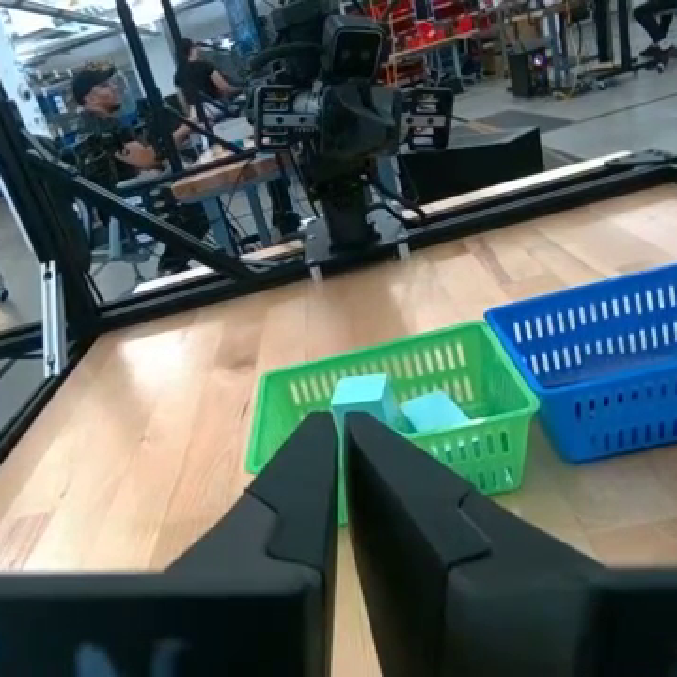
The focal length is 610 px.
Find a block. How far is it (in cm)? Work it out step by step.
Pixel: (431, 412)
Edge pixels: (408, 421), (456, 405)
Apparent size = √((456 - 408)² + (421 - 405)²) = 51 px
Real size ≈ 2.9 cm
Distance = focal length · real size / apparent size = 610 · 2.9 / 51 = 34.7 cm
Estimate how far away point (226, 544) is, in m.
0.061
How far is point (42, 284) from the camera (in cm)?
74.5
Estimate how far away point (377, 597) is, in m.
0.080
